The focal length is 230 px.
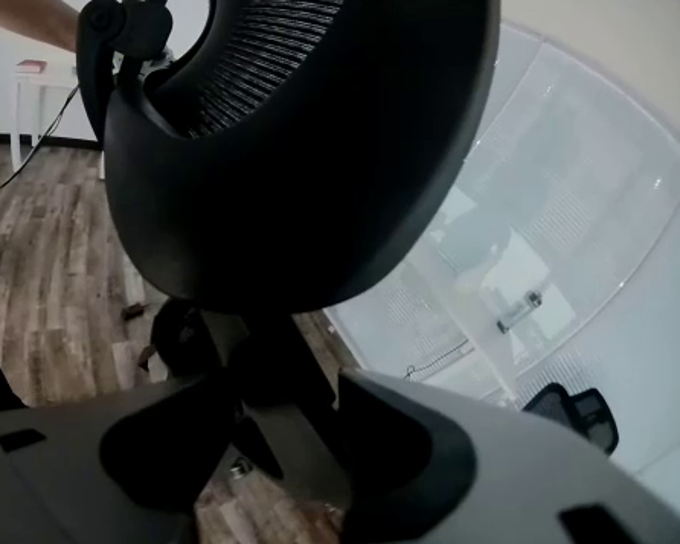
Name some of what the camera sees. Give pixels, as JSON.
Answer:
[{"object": "backrest", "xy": [304, 69]}]

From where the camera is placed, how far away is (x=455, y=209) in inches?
50.52

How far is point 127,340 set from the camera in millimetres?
769

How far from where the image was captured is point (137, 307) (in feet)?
2.902

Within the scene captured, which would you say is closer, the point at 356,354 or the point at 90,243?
the point at 90,243

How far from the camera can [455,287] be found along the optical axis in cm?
121.2

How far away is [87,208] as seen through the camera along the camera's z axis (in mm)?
957

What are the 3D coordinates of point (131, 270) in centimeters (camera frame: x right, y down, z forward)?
(-116.6, 0.4, 98.6)

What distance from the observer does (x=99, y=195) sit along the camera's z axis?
3.547 ft

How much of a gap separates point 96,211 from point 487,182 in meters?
2.462

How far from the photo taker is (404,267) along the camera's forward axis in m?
1.470

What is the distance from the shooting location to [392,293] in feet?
5.059

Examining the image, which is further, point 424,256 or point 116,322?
point 424,256

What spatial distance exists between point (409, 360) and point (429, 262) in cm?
64.6

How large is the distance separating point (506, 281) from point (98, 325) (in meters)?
2.039

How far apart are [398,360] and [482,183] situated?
3.931 feet

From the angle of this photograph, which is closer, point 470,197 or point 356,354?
point 470,197

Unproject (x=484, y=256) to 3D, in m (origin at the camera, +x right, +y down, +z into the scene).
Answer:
(0.799, -0.077, 1.208)
